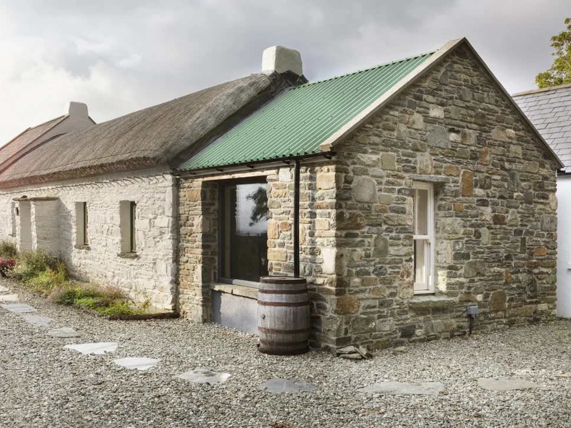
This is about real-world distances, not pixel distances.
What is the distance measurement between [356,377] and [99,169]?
8169 mm

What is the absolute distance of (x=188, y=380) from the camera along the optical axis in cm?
610

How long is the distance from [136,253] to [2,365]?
4469 millimetres

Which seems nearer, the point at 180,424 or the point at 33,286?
the point at 180,424

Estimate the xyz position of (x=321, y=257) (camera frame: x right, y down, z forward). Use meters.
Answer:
(0.48, 0.57, 7.38)

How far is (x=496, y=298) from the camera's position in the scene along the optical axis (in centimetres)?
936

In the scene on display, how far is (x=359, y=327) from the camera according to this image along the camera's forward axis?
7.44 metres

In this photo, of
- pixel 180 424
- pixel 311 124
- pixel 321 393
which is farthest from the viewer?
pixel 311 124

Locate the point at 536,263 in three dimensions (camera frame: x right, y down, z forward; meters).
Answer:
(4.55, 0.89, 10.12)

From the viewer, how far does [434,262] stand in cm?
878

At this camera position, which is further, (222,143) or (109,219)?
(109,219)

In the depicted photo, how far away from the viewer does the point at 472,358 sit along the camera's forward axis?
7.35 m

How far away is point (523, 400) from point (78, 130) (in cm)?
1772

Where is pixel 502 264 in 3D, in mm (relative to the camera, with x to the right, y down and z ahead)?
(3685, 866, 9498)

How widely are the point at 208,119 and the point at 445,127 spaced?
4.40 m

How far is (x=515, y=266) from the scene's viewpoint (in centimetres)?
974

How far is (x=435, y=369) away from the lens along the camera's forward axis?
6706 millimetres

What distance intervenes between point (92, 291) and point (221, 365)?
5469 mm

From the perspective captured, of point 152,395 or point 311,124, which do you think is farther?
point 311,124

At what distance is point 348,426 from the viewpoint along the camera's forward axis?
475cm

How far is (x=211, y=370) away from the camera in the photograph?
6.58 meters

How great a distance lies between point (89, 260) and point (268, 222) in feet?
21.9

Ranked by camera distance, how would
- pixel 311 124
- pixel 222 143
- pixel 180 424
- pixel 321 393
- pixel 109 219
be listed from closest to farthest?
pixel 180 424 → pixel 321 393 → pixel 311 124 → pixel 222 143 → pixel 109 219
